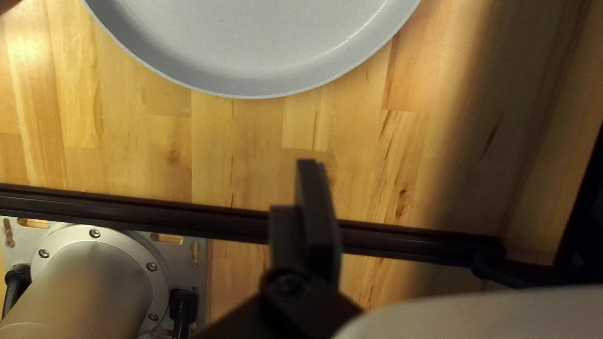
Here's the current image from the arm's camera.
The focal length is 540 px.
Between pixel (x=156, y=293) and the gray plate at pixel (x=251, y=85), the more distant from the lens is pixel (x=156, y=293).
Between pixel (x=527, y=286) and pixel (x=293, y=215), the more distant from the lens is pixel (x=527, y=286).
The distance from the camera to the black rail at pixel (x=180, y=211) comes out to 434 millimetres.
The depth of pixel (x=429, y=82) is 392 millimetres.
From where the picture was taken, pixel (x=139, y=114) is about 410 millimetres away.
The distance separating the gray plate at pixel (x=251, y=85) and the black rail at pixel (x=180, y=211) is roughly 124 millimetres.
